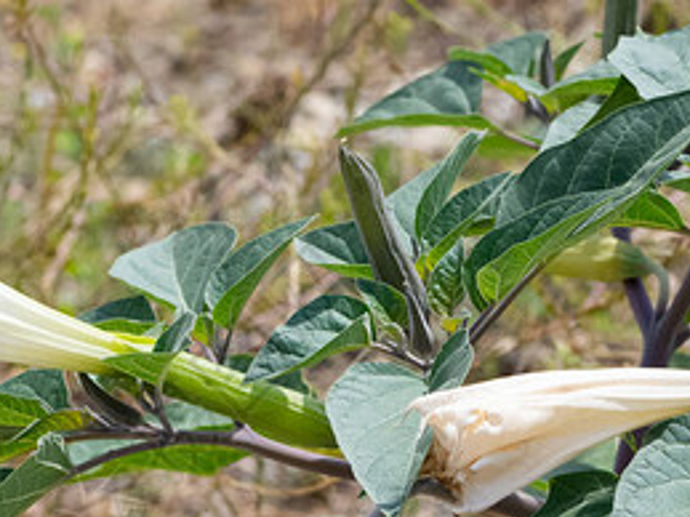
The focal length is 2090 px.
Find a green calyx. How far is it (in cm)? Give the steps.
Pixel: (235, 395)
Endpoints: (110, 358), (334, 438)
Apparent size = √((334 − 110)² + (438 − 358)²) = 238 px
True size ≈ 7.5 cm
Depth = focal length × true size ÷ apparent size = 2090 × 7.5 ÷ 238 = 65.9 cm
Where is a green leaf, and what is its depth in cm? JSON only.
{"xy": [587, 185], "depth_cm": 63.3}
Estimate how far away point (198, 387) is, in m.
0.65
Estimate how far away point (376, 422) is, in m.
0.61
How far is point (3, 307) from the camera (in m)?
0.66
